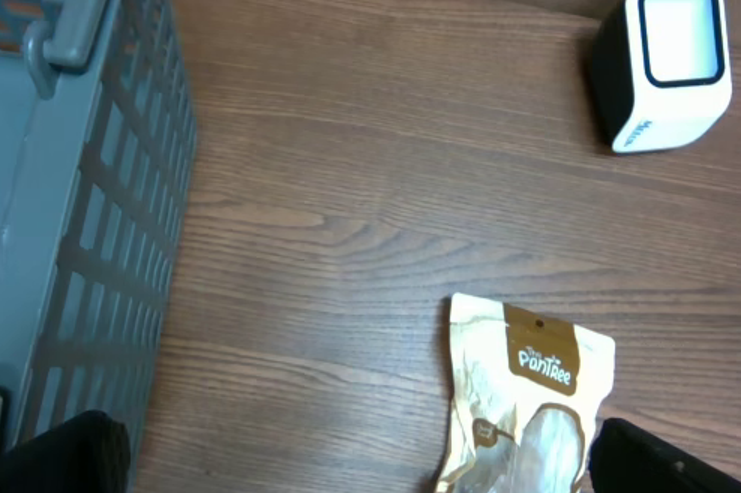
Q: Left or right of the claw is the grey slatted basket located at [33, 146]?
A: Left.
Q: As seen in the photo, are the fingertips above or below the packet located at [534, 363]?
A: Below.
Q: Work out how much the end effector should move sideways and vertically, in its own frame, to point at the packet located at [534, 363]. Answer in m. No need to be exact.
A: Right: 0.14 meters / down: 0.16 meters.
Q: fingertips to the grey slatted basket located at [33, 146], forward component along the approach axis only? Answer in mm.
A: 88 millimeters.
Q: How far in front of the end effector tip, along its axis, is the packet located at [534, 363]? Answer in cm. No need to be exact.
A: 23 centimeters.
